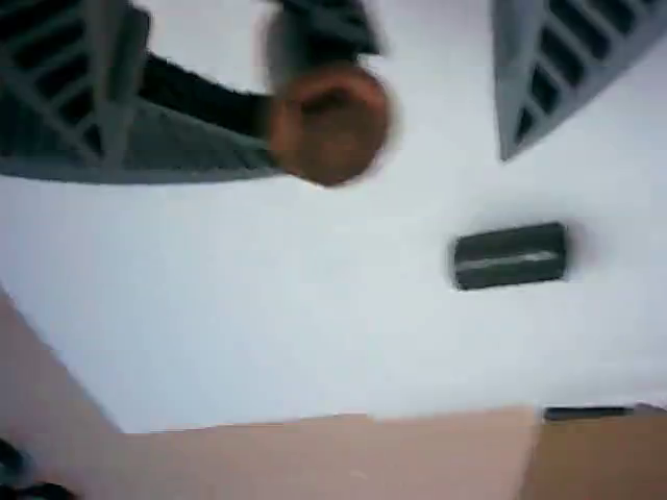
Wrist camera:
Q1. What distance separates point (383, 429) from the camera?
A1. Depth: 0.244 meters.

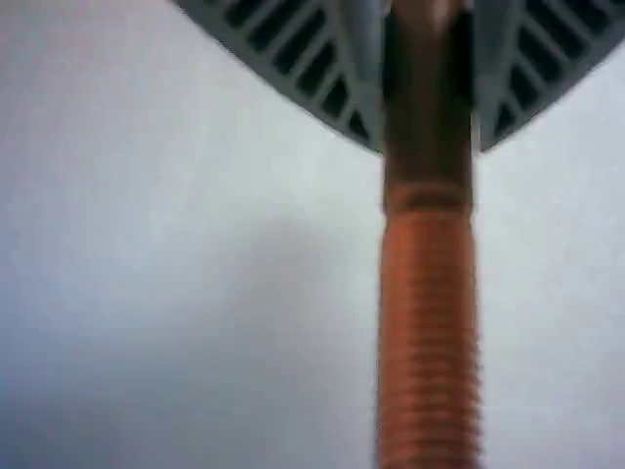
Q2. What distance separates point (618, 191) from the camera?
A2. Depth: 0.158 meters.

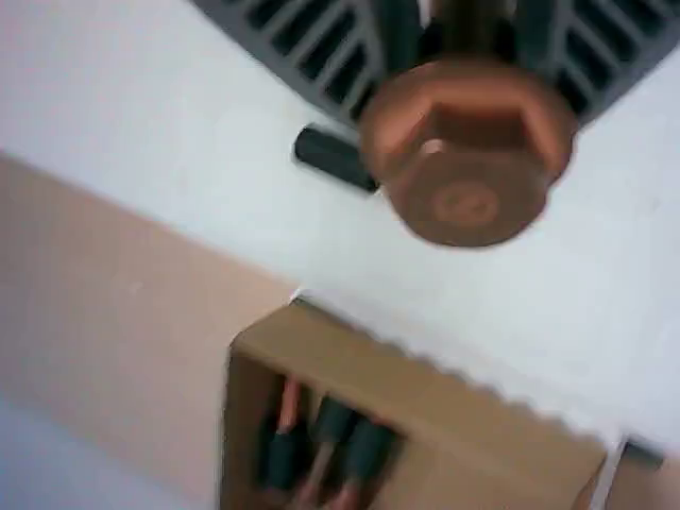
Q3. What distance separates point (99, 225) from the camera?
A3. Depth: 0.334 meters.

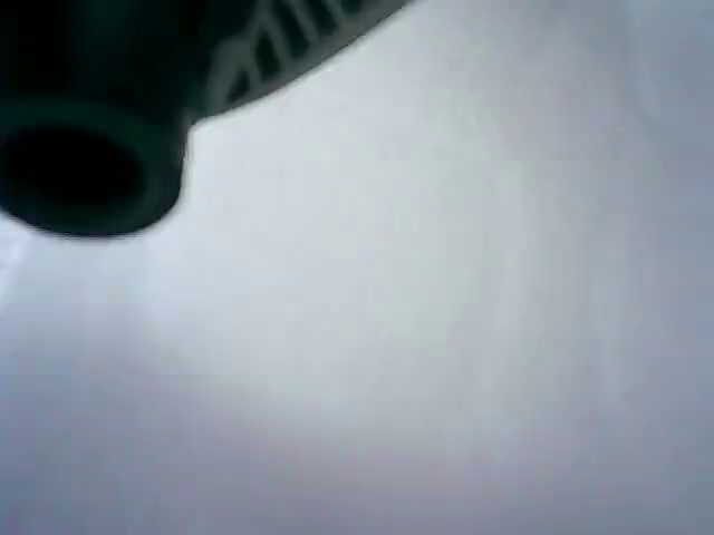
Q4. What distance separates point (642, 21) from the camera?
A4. Depth: 0.136 meters.

